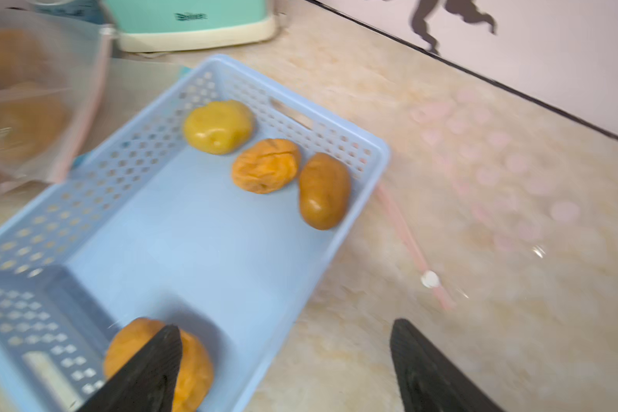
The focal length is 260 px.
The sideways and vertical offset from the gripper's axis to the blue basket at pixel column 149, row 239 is 0.165 m to the left and 0.100 m down.
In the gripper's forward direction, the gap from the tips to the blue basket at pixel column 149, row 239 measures 0.188 m.
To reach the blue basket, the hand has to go left.
